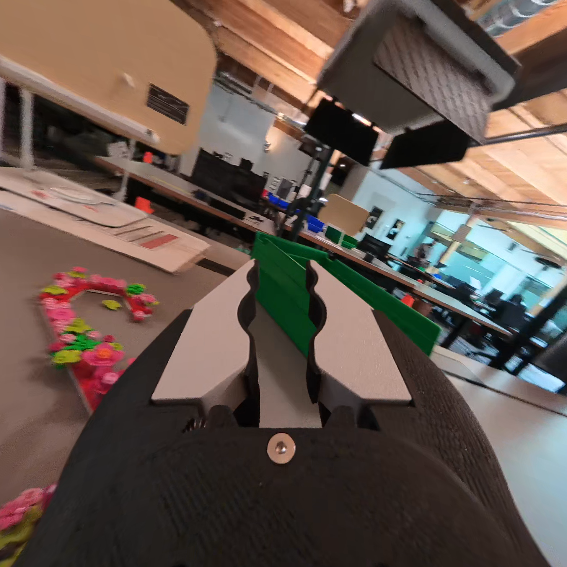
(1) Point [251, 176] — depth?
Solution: 3.260 m.
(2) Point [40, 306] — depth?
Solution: 0.215 m.
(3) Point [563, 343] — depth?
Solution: 1.051 m.
